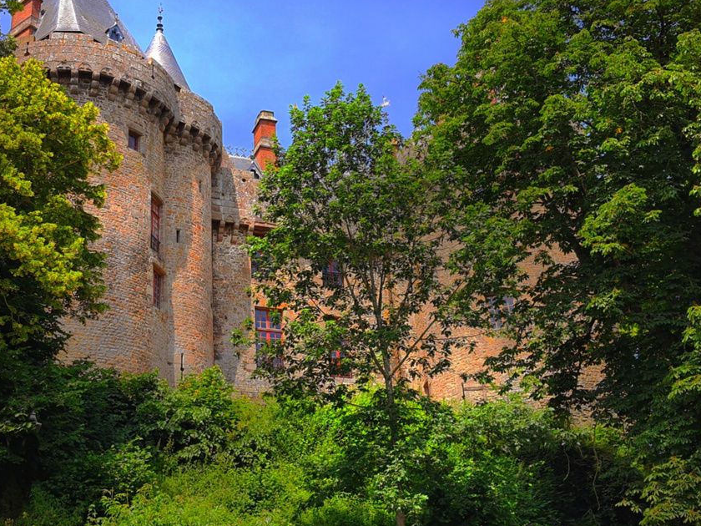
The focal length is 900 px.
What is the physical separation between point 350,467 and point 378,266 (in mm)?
4231

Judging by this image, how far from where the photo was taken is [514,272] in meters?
18.5

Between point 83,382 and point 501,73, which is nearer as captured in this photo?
point 83,382

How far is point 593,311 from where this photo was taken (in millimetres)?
17335

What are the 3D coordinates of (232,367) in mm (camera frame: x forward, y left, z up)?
(28012, 3720, -3281)

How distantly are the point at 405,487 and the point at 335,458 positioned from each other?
1860mm

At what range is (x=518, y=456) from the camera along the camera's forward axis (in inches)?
862

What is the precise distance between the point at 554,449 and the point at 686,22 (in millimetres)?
9978

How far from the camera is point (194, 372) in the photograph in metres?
26.0

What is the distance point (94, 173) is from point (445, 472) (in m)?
10.3

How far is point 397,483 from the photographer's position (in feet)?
50.8

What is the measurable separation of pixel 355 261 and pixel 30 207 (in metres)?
6.17

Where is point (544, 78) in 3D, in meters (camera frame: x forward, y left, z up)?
(19.27, -4.10, 3.91)

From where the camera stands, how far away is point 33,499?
14885 mm

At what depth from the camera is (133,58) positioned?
26.1 meters

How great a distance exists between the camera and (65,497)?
15.4 m

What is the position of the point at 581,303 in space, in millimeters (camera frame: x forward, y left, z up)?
(18816, -4710, -823)

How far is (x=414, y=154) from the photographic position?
22.0 m

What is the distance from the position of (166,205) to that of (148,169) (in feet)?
6.18
